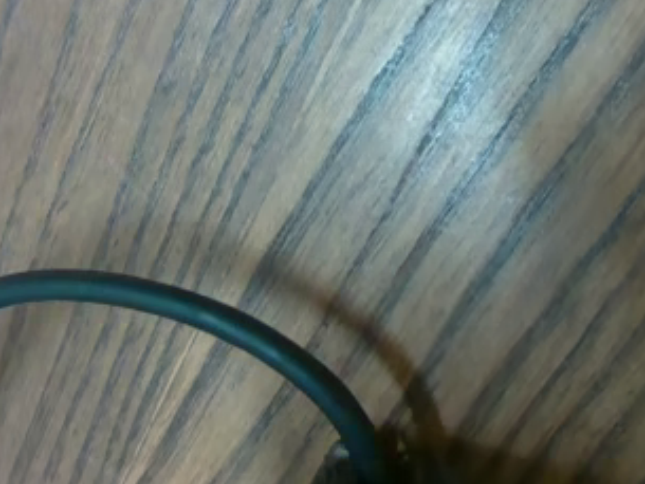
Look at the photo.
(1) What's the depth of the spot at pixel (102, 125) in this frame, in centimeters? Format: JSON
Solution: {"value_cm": 10.9}
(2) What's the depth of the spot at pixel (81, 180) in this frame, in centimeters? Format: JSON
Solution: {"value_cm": 11.2}
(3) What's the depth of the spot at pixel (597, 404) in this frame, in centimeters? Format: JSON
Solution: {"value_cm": 8.6}
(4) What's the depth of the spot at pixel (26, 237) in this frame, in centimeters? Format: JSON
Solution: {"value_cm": 11.8}
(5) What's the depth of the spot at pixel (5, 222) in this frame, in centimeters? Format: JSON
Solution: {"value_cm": 11.9}
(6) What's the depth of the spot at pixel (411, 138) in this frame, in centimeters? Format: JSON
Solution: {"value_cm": 9.1}
